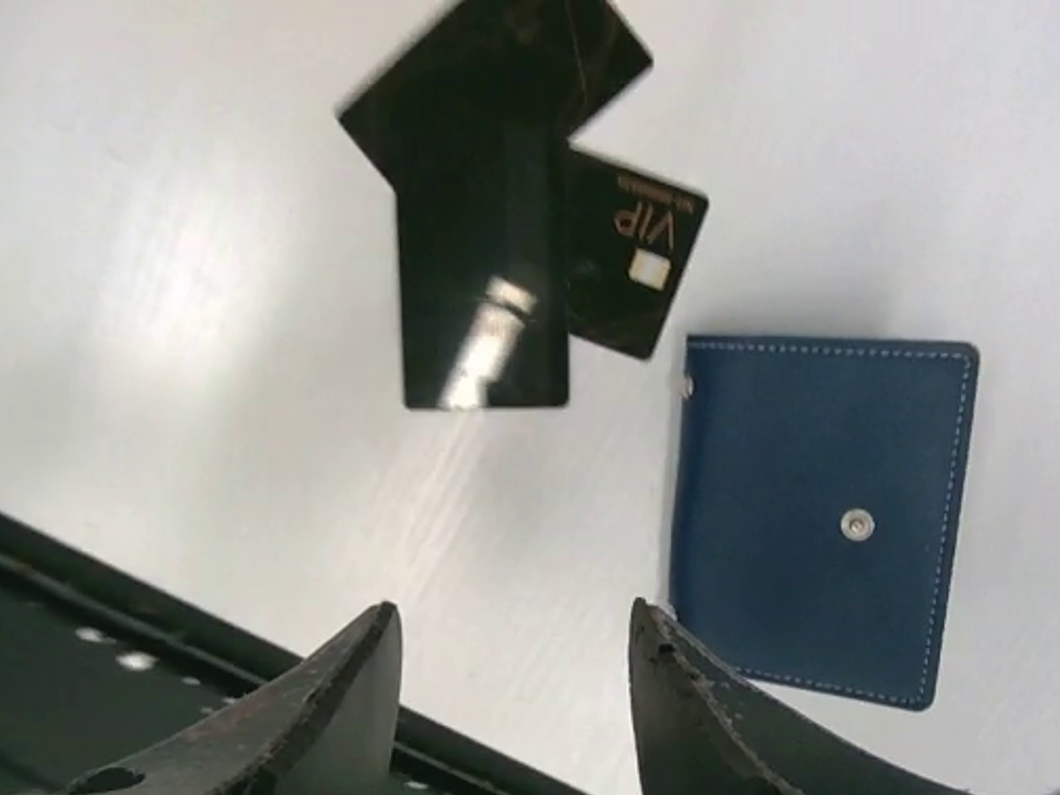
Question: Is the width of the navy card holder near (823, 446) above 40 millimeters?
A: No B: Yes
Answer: B: Yes

